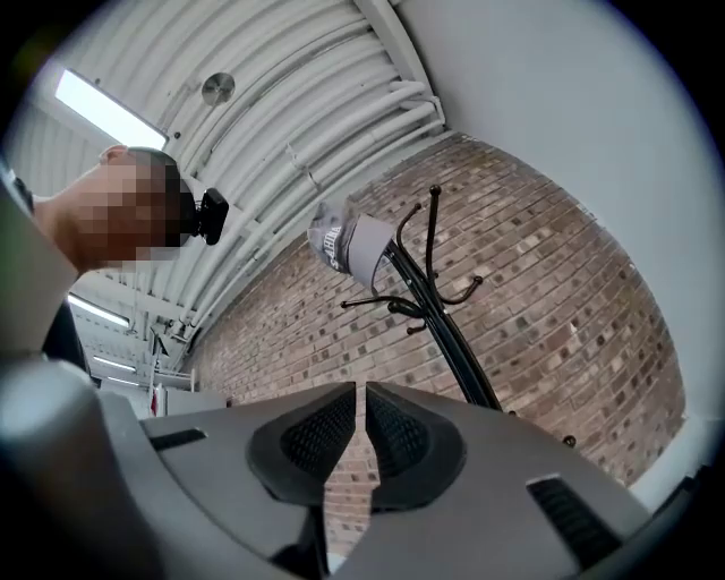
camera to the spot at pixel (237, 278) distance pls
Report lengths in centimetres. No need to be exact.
148 cm
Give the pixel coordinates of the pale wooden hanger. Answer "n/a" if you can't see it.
n/a
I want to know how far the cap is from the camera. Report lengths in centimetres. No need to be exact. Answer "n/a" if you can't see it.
30 cm
